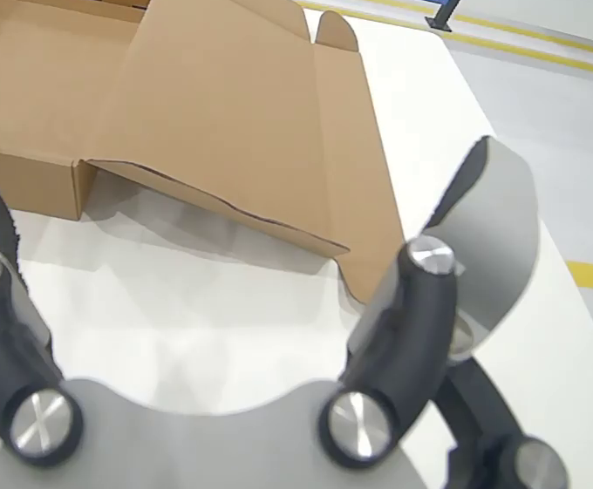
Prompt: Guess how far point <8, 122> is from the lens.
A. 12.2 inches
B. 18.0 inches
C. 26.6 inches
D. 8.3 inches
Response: A.

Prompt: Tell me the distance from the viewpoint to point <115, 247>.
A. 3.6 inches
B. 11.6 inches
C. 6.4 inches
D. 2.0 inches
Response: B.

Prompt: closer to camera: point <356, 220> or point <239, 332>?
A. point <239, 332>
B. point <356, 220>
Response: A.

